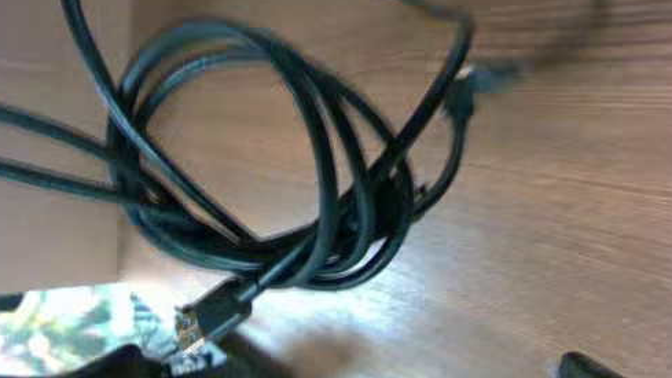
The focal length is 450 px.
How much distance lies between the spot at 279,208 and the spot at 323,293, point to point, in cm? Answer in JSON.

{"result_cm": 11.3}

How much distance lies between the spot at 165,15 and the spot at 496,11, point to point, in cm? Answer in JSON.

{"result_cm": 62.9}

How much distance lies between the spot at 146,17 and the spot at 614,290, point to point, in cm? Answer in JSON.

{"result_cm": 86.0}

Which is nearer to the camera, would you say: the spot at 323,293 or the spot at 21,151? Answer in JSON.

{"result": "spot at 323,293"}

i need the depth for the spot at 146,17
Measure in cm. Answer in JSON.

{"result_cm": 83.5}

